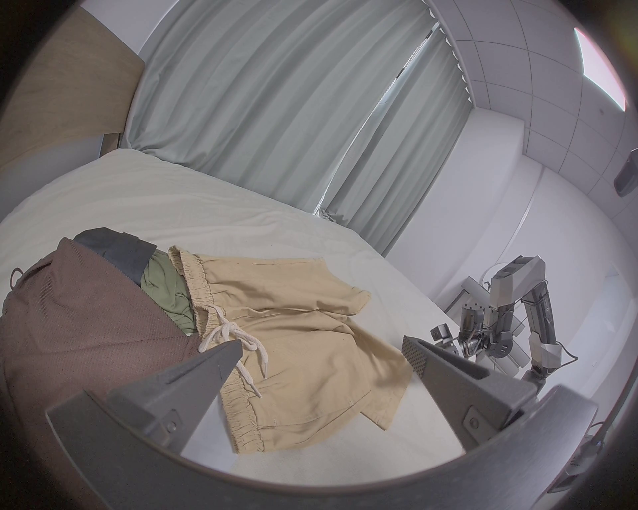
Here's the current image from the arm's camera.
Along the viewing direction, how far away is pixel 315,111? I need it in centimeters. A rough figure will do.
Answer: The camera is 93 centimeters from pixel 315,111.
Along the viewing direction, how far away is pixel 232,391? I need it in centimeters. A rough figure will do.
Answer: The camera is 14 centimeters from pixel 232,391.
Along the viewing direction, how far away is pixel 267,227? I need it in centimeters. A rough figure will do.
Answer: The camera is 64 centimeters from pixel 267,227.
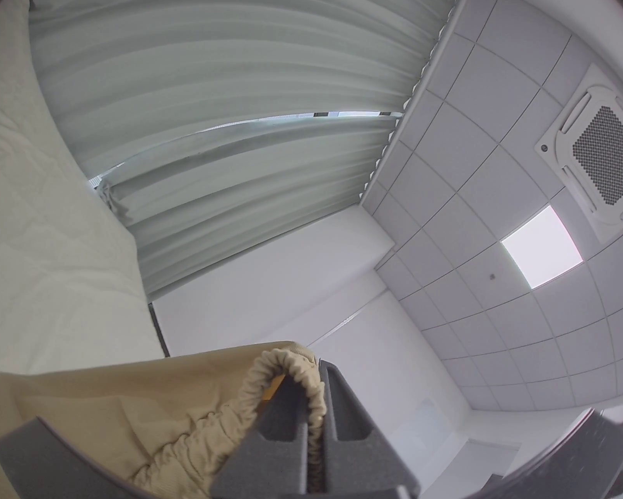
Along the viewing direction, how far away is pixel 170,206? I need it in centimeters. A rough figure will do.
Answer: The camera is 118 centimeters from pixel 170,206.
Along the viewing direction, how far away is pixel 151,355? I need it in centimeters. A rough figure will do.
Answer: The camera is 69 centimeters from pixel 151,355.
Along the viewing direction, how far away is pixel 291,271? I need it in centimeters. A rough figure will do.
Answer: The camera is 220 centimeters from pixel 291,271.
